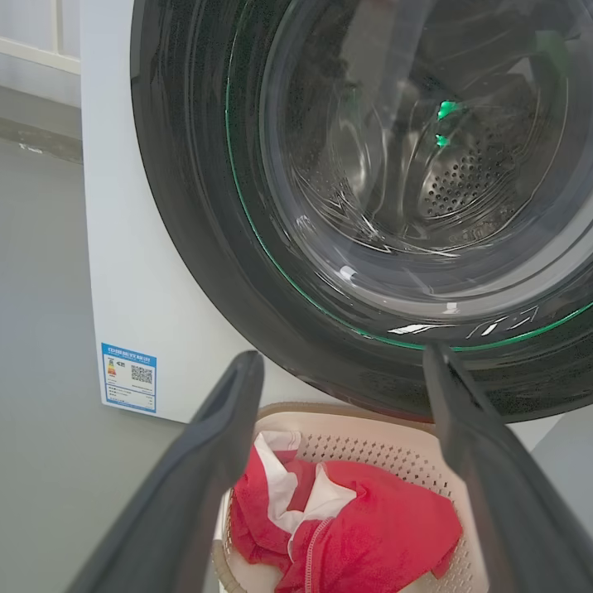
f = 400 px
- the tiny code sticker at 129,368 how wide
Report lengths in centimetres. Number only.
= 6.6
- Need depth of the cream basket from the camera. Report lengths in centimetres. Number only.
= 48.2
